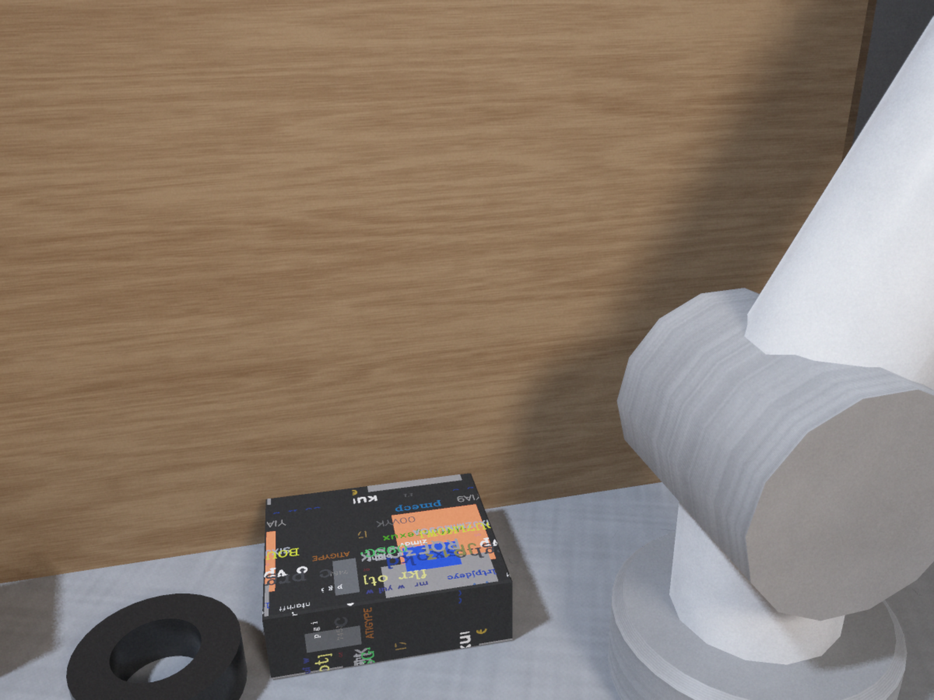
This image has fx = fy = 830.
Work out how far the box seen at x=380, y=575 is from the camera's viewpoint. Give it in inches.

12.7

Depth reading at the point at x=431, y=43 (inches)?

12.5

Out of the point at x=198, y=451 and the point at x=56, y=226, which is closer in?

point at x=56, y=226

